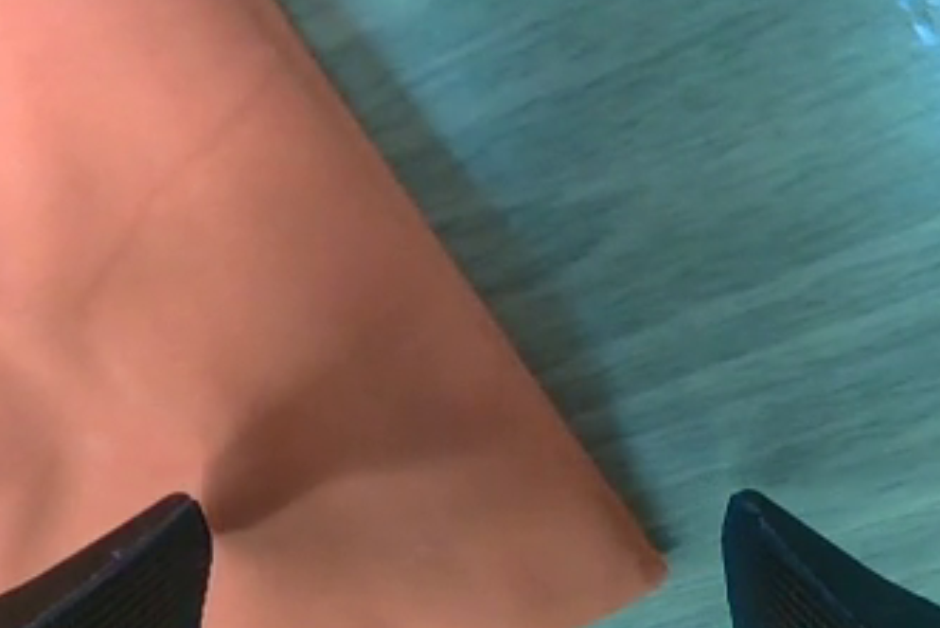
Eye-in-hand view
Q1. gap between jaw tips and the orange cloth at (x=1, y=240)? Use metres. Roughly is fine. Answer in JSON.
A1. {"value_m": 0.07}

